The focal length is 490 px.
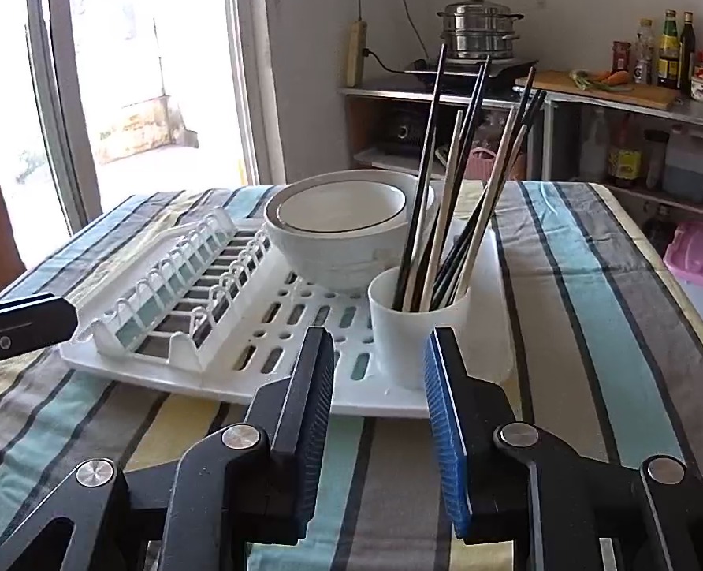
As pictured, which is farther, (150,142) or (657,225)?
(150,142)

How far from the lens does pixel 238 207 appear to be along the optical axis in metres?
0.659

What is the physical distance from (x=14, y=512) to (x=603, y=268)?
540 millimetres

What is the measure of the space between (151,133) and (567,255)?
3.362m

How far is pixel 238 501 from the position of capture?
0.072 meters

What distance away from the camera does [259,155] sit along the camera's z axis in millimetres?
1593

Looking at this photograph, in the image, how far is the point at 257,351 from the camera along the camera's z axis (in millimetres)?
377

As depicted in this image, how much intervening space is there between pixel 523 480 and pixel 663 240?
5.361 feet

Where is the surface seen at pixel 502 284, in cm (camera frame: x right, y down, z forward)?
(13.0, 0.1, 40.7)

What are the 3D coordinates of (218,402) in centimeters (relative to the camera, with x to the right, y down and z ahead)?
(-9.6, 8.6, 33.8)

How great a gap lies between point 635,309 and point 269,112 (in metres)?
1.368

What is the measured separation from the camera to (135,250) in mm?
567

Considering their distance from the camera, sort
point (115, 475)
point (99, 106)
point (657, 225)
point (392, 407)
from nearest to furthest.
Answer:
point (115, 475), point (392, 407), point (657, 225), point (99, 106)

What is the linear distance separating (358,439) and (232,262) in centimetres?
27.4

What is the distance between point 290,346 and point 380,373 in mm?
79

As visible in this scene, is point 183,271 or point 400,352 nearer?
point 400,352

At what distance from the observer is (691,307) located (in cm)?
36.2

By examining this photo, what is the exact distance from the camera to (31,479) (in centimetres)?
26.5

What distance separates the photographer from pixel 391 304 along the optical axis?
1.133 feet

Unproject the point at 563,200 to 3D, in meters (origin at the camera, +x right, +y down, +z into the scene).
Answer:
(0.275, -0.105, 0.582)

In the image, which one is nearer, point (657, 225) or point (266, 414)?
point (266, 414)

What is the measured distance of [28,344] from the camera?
0.159 m

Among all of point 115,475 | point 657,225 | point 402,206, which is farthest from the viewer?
point 657,225
